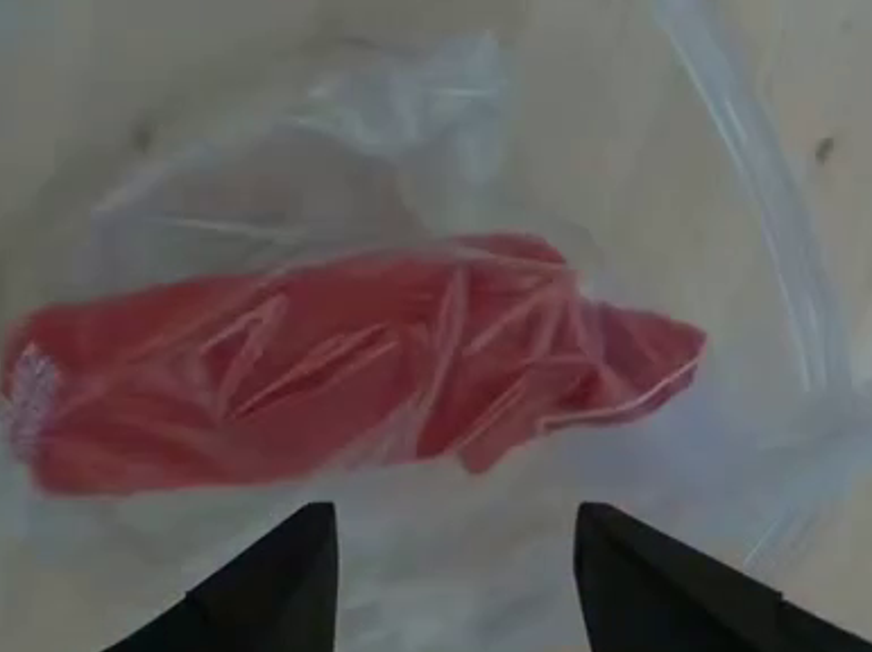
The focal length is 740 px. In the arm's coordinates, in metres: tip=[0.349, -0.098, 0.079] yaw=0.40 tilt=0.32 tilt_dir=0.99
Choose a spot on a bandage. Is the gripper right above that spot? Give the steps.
Bandage: pixel (336, 367)
Going straight down, the gripper lands at: (361, 436)
Gap right in the image: about -0.005 m
Gap up in the image: about 0.015 m
Image right, in the arm's axes = (cos(yaw), sin(yaw)) = (cos(0.40), sin(0.40)) = (0.921, 0.389)
Image up, in the arm's axes = (-sin(yaw), cos(yaw)) = (-0.389, 0.921)
Move = gap right * image right + gap up * image up = -0.005 * (0.921, 0.389) + 0.015 * (-0.389, 0.921) = (-0.010, 0.012) m
Goal = tip + move = (0.349, -0.098) + (-0.010, 0.012) = (0.339, -0.086) m
Length of the move = sqrt((-0.010)^2 + 0.012^2) = 0.016 m
Lined up (within 0.02 m)? 0.016 < 0.02, so yes
